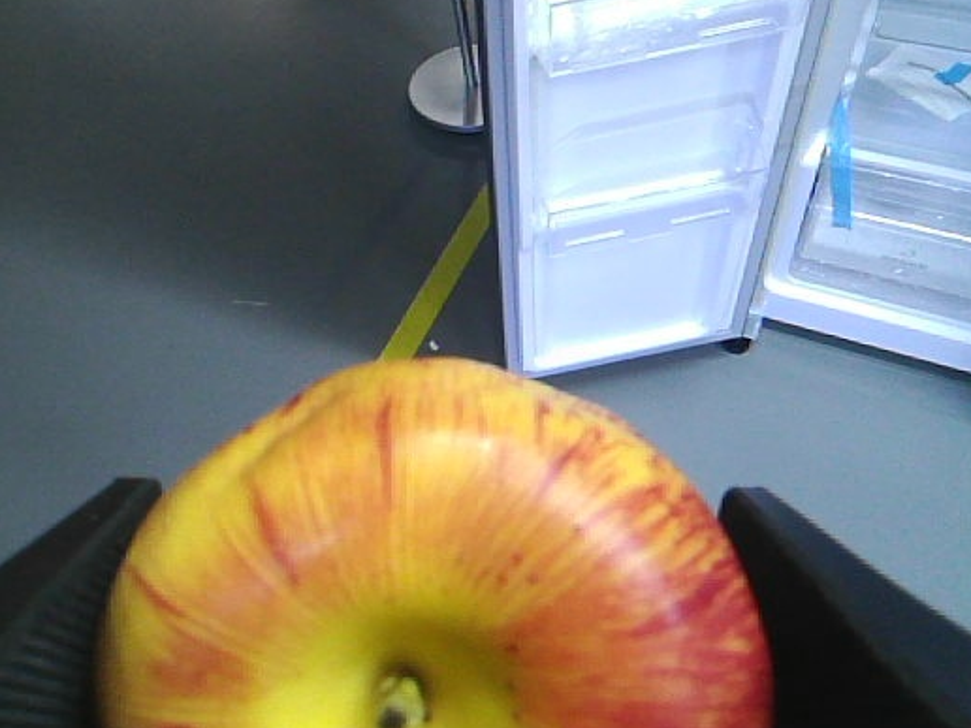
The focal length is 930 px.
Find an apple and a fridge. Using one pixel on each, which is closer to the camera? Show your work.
Apple: at (437, 584), depth ≈ 8.7 cm
Fridge: at (768, 108), depth ≈ 108.0 cm
Compare the depths: 8.7 < 108.0
Answer: apple
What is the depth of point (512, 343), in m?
1.37
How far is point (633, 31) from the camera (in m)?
0.91
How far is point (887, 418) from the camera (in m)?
1.41
